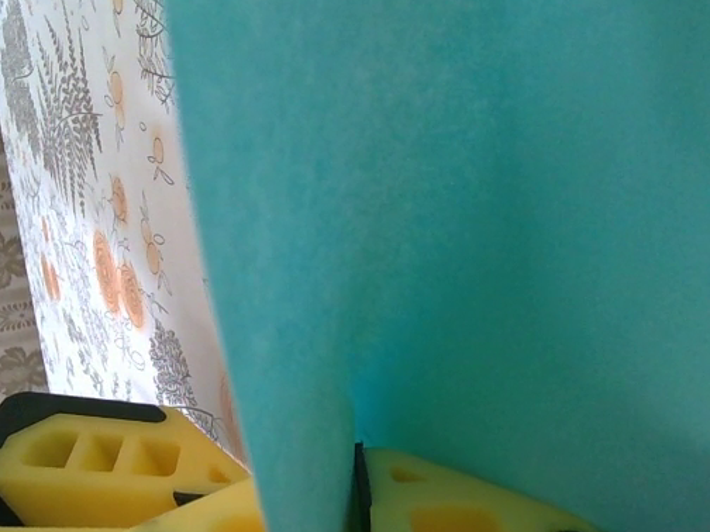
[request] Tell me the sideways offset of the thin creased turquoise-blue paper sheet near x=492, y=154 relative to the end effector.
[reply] I'd say 0.016 metres right.
